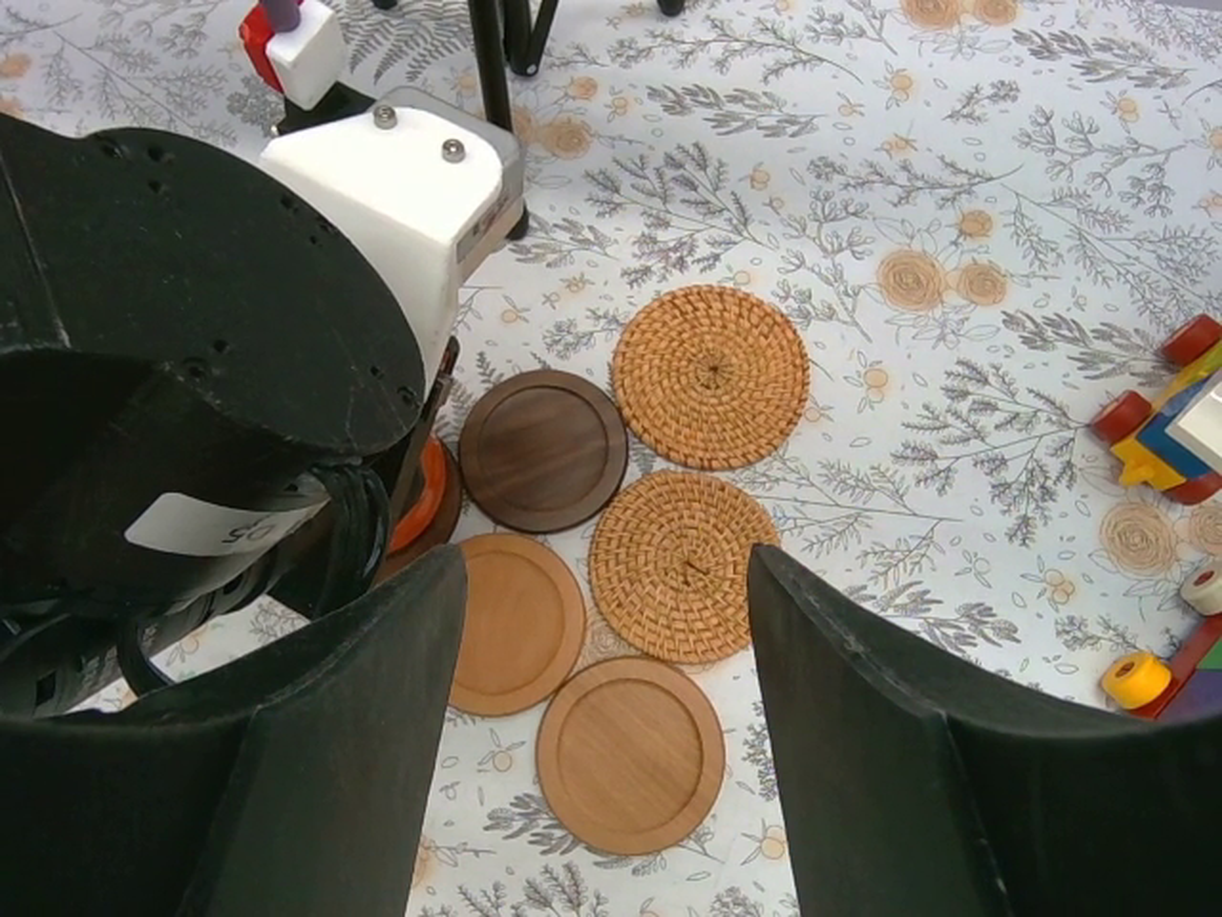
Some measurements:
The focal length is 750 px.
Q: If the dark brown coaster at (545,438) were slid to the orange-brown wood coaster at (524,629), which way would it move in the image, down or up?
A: down
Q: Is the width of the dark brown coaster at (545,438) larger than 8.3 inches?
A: No
